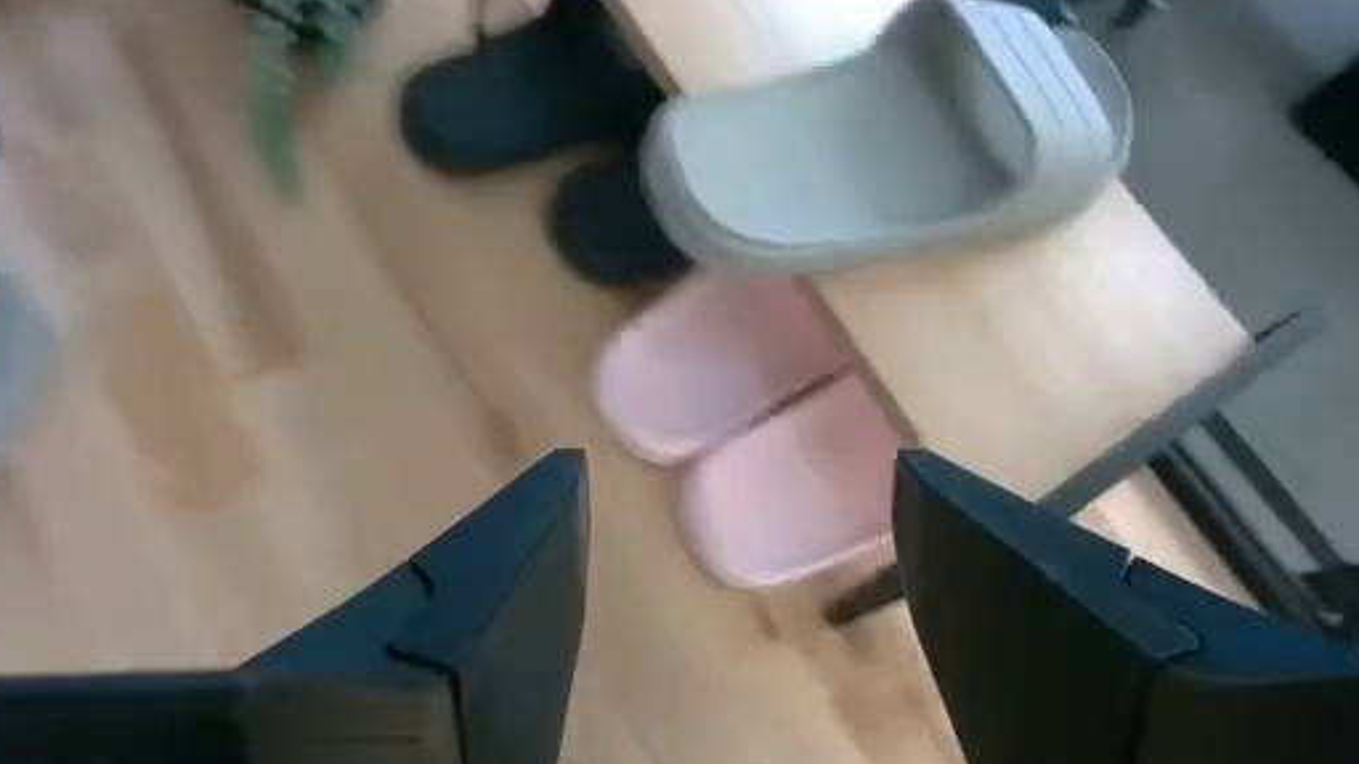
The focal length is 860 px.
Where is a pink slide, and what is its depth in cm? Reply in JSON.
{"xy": [728, 346], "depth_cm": 47.7}
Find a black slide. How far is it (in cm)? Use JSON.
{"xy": [545, 91], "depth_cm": 51.2}
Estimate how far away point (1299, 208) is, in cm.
220.2
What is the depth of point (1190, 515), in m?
0.54
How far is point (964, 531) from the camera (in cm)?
8.6
